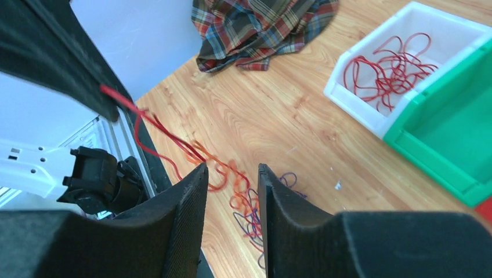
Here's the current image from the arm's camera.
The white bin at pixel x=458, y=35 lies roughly 39cm from the fingertips.
